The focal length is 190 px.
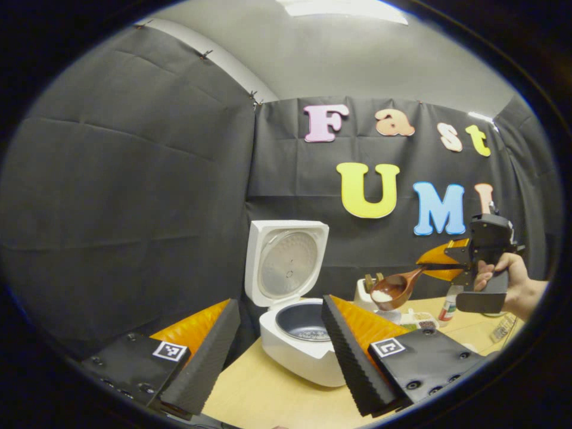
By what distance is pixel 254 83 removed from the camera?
2.211m

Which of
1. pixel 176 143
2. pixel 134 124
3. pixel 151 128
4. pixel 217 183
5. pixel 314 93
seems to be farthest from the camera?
pixel 314 93

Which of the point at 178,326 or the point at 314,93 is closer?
the point at 178,326

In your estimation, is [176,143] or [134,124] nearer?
[134,124]

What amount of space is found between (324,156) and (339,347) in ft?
3.575

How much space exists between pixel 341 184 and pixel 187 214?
0.786 meters

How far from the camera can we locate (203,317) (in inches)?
4.10

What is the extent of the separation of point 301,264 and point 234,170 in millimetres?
753

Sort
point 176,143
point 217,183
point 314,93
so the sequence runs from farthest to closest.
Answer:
point 314,93 > point 217,183 > point 176,143

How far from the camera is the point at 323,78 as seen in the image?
2.166m

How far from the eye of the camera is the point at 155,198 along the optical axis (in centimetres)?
58.3

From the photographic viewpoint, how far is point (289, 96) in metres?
2.809

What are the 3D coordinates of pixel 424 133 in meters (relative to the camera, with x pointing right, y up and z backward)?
(0.891, 0.590, -0.863)

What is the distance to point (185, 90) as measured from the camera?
0.616 meters

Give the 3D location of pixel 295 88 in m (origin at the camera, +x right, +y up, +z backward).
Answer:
(0.194, 2.412, -2.541)

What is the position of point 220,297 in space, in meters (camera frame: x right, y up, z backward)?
(-0.339, -0.488, -0.862)

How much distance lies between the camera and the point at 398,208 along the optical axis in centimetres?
88.1

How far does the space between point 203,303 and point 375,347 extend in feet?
3.019

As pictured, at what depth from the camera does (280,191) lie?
1075 millimetres

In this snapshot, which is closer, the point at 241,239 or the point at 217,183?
the point at 217,183

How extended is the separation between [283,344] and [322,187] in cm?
86.1

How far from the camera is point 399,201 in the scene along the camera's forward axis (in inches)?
34.84

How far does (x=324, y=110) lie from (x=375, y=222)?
2.948ft
